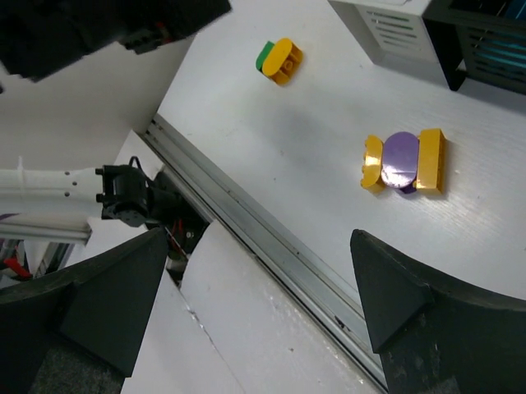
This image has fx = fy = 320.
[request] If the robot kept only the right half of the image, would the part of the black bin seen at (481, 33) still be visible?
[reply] Yes
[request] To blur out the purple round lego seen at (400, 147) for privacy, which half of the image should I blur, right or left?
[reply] Right
